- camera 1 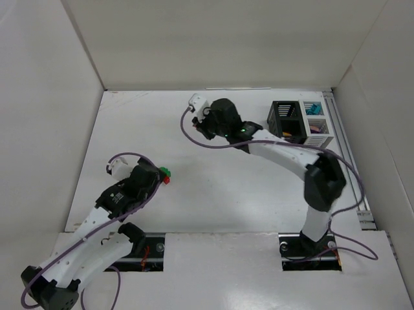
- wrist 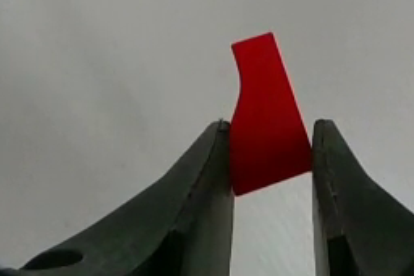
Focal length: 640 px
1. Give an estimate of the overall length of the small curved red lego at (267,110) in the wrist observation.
My estimate is 3.4 cm.
